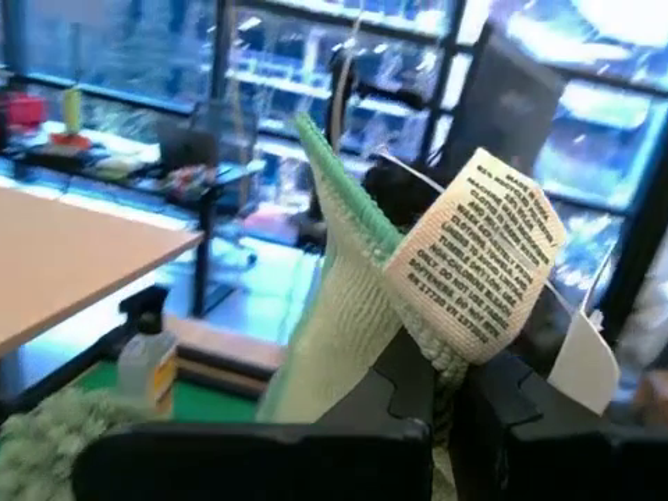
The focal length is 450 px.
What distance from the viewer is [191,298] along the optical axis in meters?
2.541

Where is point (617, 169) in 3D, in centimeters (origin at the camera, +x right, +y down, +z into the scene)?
(203.9, -58.9, 303.9)

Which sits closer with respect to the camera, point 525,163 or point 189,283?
point 525,163

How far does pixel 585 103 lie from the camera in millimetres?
2932

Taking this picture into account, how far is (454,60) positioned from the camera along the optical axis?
301.4 centimetres

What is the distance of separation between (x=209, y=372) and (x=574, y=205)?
315.5 cm

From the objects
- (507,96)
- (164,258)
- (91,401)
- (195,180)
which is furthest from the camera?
(195,180)

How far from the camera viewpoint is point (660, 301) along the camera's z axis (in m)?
2.723

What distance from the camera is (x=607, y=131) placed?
2970 mm

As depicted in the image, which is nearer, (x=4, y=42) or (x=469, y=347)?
(x=469, y=347)

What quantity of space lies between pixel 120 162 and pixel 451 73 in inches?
84.46

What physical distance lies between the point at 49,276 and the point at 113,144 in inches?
69.21

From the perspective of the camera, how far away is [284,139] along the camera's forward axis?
11.123ft

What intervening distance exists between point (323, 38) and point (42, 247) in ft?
8.751

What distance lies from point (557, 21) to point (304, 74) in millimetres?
1746

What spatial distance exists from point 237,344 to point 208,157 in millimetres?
1635

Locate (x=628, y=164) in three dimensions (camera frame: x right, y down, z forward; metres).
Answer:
(2.111, -0.617, 3.018)

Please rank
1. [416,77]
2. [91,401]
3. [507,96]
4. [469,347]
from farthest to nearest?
[416,77] > [507,96] > [91,401] > [469,347]

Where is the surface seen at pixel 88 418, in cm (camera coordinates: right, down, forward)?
(-24.3, 16.7, 47.1)

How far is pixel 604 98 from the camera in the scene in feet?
9.527

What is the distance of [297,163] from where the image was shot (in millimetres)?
3425

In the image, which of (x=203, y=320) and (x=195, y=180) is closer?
(x=195, y=180)

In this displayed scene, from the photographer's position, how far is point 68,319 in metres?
0.858
